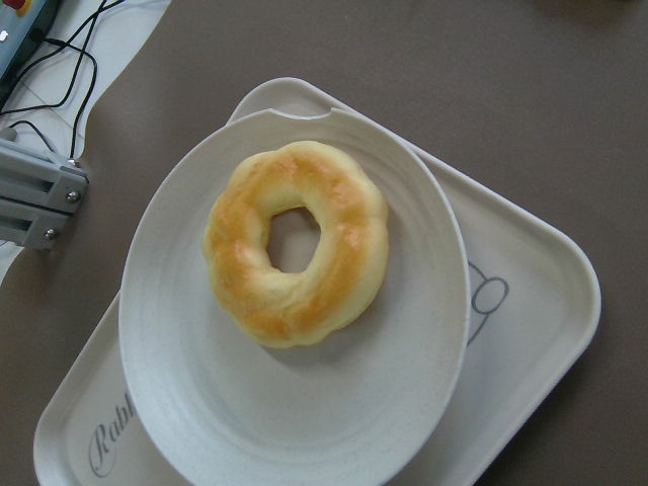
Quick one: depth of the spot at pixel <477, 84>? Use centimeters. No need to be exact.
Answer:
22
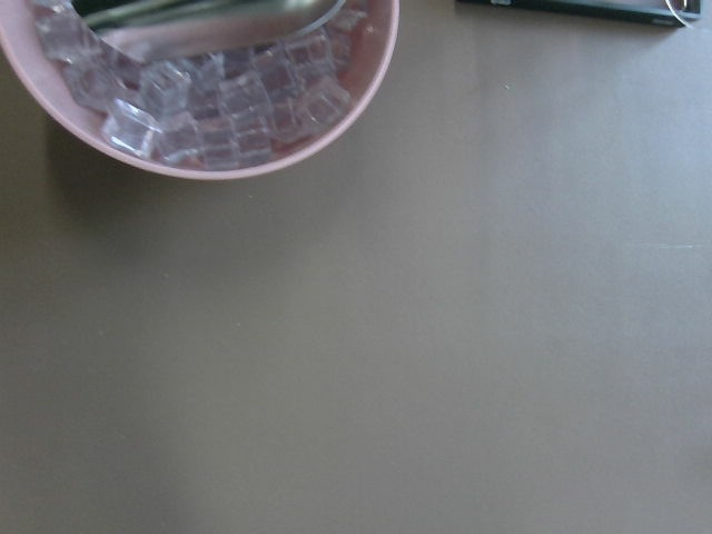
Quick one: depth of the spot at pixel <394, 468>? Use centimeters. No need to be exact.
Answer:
37
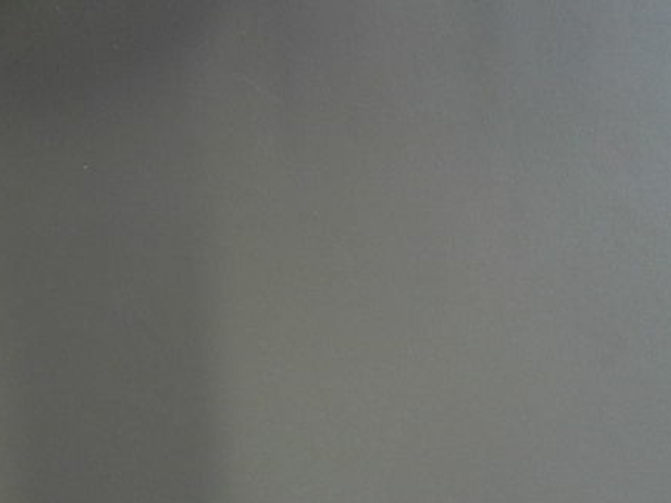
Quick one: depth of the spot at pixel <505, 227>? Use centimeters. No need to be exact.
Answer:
33
